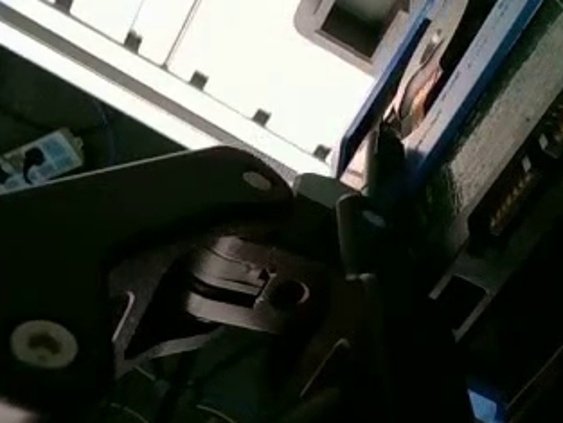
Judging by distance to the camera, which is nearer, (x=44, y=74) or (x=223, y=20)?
(x=223, y=20)

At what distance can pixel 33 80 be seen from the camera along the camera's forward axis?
4.473ft

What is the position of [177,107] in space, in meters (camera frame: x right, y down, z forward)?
(-0.059, -0.060, 0.426)

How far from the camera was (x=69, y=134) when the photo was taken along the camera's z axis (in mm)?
1400

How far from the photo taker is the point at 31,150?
4.650 ft

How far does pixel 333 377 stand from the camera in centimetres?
9.3

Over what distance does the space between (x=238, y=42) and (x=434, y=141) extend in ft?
0.907

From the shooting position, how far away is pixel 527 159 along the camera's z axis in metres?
0.109

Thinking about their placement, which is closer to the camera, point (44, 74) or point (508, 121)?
point (508, 121)

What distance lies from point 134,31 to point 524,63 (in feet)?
1.059

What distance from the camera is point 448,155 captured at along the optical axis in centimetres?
13.9

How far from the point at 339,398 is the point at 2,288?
39 mm

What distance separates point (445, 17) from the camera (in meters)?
0.179

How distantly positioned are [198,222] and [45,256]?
0.023 meters

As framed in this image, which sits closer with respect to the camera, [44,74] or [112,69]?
[112,69]

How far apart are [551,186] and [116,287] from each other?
0.065 metres

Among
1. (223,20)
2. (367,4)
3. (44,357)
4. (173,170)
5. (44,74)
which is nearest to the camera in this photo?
(44,357)

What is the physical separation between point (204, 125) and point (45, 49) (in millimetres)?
93

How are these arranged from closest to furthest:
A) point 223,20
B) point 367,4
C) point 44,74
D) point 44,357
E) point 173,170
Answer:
point 44,357
point 173,170
point 367,4
point 223,20
point 44,74

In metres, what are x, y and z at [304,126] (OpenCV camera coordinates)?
(0.015, -0.049, 0.419)

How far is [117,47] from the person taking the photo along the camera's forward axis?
41.4cm

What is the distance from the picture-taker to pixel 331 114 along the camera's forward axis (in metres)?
0.413

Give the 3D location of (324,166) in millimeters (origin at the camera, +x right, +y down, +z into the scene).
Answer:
(27, -27, 430)
